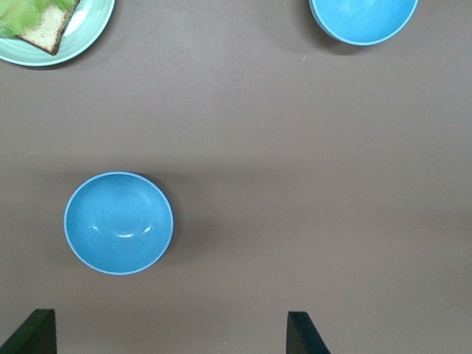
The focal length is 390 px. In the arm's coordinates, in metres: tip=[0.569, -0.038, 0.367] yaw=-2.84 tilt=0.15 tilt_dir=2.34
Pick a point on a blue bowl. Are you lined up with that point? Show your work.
Blue bowl: pixel (118, 223)
Spot straight below the gripper: (171, 156)
Error right in the image: about -0.073 m
Error up in the image: about -0.087 m
Image right, in the arm's axes = (cos(yaw), sin(yaw)) = (cos(-2.84), sin(-2.84)) = (-0.955, -0.297)
Image up, in the arm's axes = (-sin(yaw), cos(yaw)) = (0.297, -0.955)
Move = error right * image right + error up * image up = -0.073 * (-0.955, -0.297) + (-0.087) * (0.297, -0.955) = (0.044, 0.105) m
Goal = tip + move = (0.569, -0.038) + (0.044, 0.105) = (0.613, 0.067) m
Distance to move = sqrt(0.044^2 + 0.105^2) = 0.114 m
Lined up (within 0.02 m)? 0.114 >= 0.02, so no
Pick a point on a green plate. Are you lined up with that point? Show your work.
Green plate: pixel (100, 0)
Spot straight below the gripper: (171, 156)
Error right in the image: about -0.079 m
Error up in the image: about 0.195 m
Image right, in the arm's axes = (cos(yaw), sin(yaw)) = (cos(-2.84), sin(-2.84)) = (-0.955, -0.297)
Image up, in the arm's axes = (-sin(yaw), cos(yaw)) = (0.297, -0.955)
Move = error right * image right + error up * image up = -0.079 * (-0.955, -0.297) + 0.195 * (0.297, -0.955) = (0.133, -0.163) m
Goal = tip + move = (0.569, -0.038) + (0.133, -0.163) = (0.702, -0.201) m
Distance to move = sqrt(0.133^2 + (-0.163)^2) = 0.210 m
Lined up (within 0.02 m)? 0.210 >= 0.02, so no
